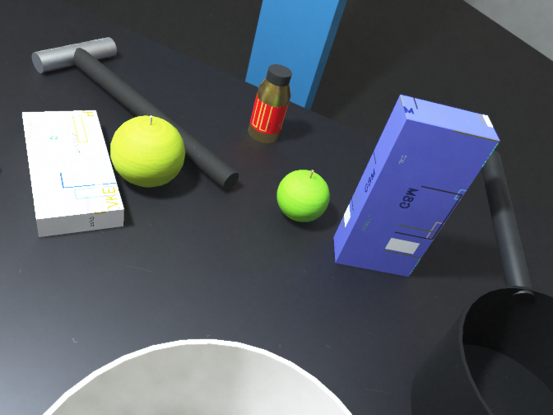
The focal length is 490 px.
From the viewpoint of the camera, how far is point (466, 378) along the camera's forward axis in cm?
35.6

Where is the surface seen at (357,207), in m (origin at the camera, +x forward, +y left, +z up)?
(0.494, -0.081, 0.000)

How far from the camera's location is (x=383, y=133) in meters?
0.459

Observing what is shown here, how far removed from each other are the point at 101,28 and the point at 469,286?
0.651 m

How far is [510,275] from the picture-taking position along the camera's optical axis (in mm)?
449

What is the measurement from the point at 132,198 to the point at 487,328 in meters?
0.384

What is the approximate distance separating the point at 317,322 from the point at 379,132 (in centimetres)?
179.4

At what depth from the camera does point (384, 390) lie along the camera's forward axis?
0.439 meters

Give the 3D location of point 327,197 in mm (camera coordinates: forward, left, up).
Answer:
(546, -57, 11)

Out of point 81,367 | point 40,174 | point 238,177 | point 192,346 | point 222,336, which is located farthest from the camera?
point 238,177

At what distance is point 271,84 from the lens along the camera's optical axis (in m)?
0.611

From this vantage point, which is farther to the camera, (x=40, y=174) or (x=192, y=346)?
(x=40, y=174)

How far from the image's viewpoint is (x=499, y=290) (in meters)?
0.430

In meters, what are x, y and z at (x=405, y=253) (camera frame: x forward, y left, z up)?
(0.519, -0.136, -0.048)

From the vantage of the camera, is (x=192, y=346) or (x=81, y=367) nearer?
(x=192, y=346)

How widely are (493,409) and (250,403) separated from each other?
241mm

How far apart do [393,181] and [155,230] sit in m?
0.242

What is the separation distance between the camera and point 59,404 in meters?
0.258

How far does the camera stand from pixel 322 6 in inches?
59.74

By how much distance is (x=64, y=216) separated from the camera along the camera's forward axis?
18.18 inches

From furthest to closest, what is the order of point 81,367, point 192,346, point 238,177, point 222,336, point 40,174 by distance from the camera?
point 238,177 > point 40,174 > point 222,336 > point 81,367 > point 192,346

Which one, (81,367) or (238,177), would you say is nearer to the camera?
(81,367)

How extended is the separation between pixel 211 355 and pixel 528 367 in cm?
34.5
